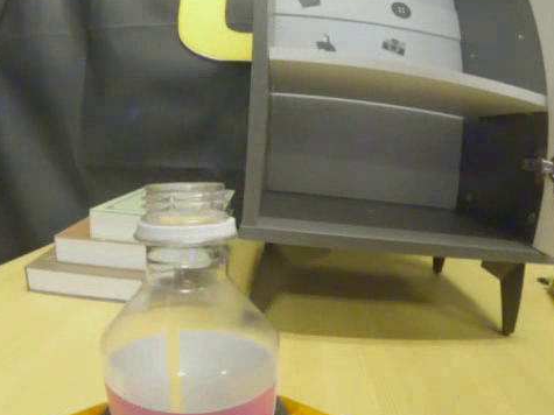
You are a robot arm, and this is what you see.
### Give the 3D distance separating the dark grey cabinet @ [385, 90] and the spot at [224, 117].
roughly 42.8 cm

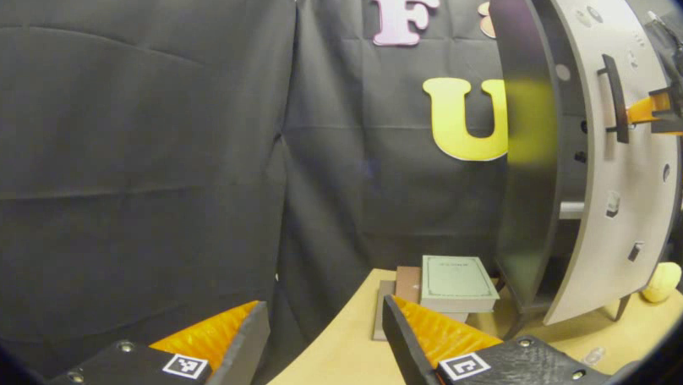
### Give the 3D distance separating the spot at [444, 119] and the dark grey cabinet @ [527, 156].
roughly 39.5 cm

